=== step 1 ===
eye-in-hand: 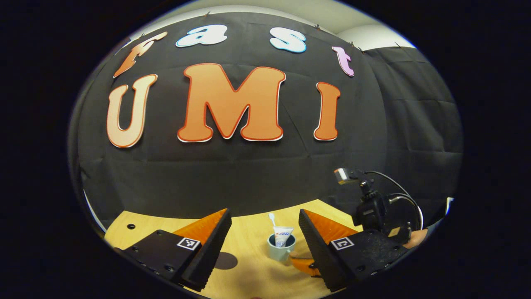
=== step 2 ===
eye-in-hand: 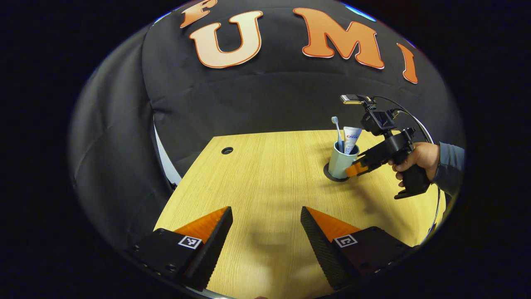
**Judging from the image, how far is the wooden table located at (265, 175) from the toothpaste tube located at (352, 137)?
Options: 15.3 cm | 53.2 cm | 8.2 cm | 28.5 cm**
28.5 cm

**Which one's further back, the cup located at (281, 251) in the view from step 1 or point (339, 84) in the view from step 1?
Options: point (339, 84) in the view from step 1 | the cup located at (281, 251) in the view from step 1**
point (339, 84) in the view from step 1

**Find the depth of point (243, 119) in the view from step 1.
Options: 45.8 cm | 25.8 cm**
45.8 cm

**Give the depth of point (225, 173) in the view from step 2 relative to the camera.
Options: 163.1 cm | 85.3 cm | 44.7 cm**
44.7 cm

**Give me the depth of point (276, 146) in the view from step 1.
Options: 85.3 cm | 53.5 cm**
53.5 cm

